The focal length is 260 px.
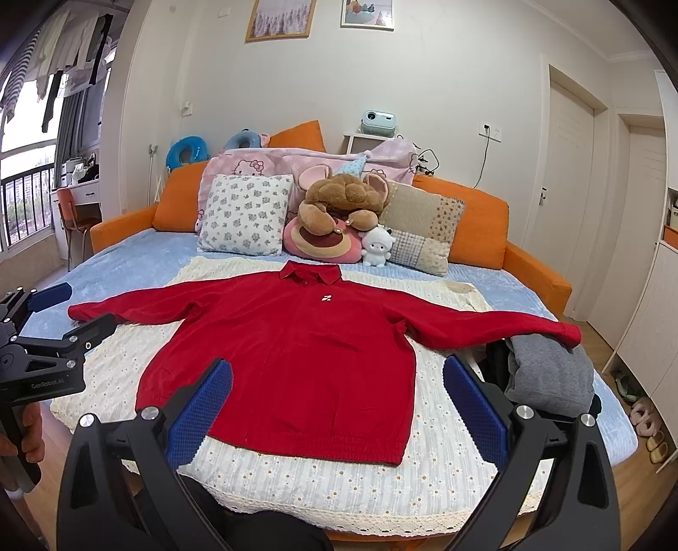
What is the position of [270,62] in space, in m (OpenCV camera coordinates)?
(-0.423, -1.364, 1.168)

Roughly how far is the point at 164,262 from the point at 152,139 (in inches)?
44.65

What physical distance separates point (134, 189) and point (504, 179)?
2412 mm

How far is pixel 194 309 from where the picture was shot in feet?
2.000

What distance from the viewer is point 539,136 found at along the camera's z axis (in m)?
1.169

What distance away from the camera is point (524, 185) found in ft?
4.361

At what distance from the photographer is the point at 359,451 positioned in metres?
0.325

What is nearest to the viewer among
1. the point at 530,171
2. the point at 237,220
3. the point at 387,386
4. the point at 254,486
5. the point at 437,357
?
the point at 254,486

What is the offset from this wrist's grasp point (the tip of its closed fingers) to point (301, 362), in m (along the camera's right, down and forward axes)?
(-0.071, 0.125, 0.359)

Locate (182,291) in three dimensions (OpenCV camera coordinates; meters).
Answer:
(-0.469, 0.035, 0.688)

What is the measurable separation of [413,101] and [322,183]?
0.848 metres

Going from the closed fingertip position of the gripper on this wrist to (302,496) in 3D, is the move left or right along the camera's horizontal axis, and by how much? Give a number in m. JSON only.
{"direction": "left", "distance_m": 0.048}

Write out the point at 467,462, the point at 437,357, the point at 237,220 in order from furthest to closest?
the point at 237,220
the point at 437,357
the point at 467,462

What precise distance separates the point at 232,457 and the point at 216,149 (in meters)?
1.677

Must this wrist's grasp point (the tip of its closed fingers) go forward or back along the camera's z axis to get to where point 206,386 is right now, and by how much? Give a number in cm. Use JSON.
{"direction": "back", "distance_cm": 4.2}

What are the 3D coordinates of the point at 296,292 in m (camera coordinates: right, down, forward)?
(-0.118, 0.037, 0.750)

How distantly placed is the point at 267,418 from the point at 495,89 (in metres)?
1.964

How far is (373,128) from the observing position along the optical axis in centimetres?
121.3

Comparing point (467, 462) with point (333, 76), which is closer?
point (467, 462)

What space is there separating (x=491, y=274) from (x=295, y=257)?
93.2 cm

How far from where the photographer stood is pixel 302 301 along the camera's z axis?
70.7cm

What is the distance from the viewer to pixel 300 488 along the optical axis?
26.4 cm

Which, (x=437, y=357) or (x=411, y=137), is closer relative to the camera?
(x=437, y=357)

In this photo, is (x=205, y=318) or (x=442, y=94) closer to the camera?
(x=205, y=318)

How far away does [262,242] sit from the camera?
3.407 feet

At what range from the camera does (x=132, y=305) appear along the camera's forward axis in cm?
57.6

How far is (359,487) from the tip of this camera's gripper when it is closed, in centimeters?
29.0
